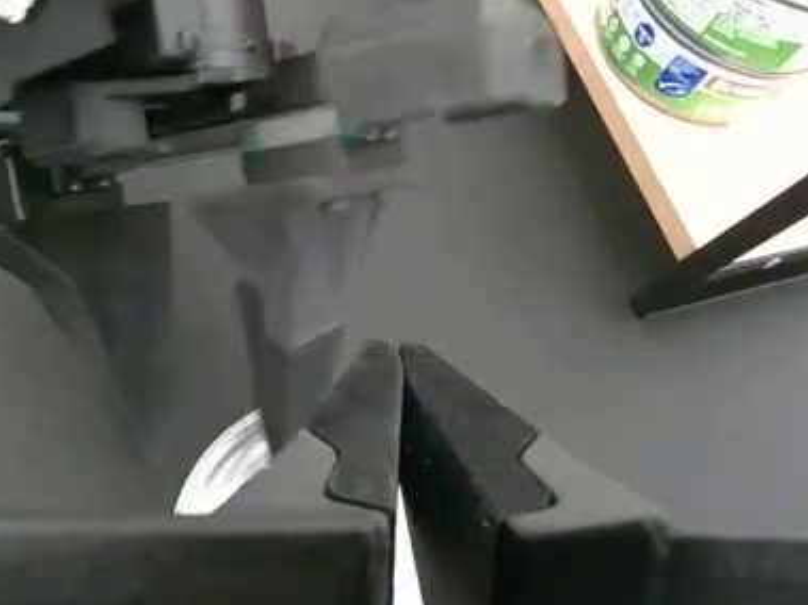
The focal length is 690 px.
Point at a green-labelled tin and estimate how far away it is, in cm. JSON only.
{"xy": [689, 86], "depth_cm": 26.6}
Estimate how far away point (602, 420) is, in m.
0.270
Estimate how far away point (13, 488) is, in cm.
22.1
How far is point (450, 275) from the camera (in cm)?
28.7
